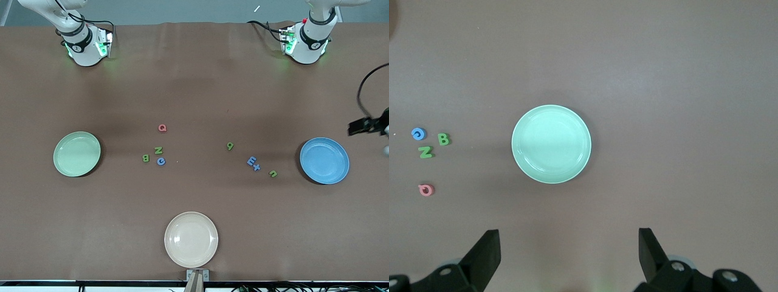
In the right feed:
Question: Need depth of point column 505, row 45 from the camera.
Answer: 23 inches

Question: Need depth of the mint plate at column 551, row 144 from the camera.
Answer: 24 inches

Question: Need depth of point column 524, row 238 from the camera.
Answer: 26 inches

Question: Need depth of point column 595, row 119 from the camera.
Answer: 24 inches

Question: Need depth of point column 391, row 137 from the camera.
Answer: 24 inches

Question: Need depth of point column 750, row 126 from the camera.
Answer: 23 inches

